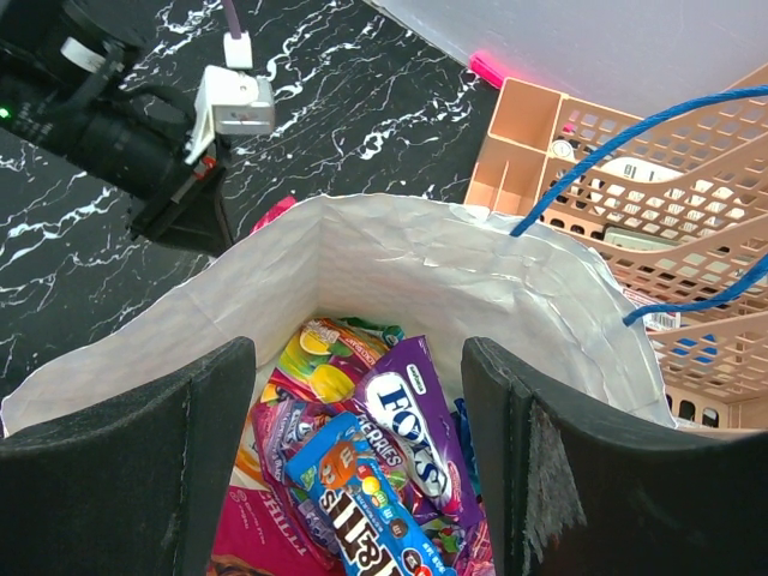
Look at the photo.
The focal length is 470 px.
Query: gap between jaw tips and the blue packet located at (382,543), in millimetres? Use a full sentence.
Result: Measured at the fingertips, my distance to the blue packet located at (382,543) is 178 millimetres.
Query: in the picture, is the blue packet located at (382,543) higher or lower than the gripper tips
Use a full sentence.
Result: The blue packet located at (382,543) is lower in the picture.
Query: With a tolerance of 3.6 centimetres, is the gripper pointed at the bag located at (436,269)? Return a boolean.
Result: False
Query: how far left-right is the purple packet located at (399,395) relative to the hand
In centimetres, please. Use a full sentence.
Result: To line the gripper up with the purple packet located at (399,395), it needs to move 1.9 centimetres right.
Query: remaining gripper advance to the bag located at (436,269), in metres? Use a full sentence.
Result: Projected onto the approach axis, the distance from the fingertips to the bag located at (436,269) comes to 0.100 metres.
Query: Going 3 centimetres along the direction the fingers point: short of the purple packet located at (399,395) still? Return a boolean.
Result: True
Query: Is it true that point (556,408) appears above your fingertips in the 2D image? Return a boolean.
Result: False.
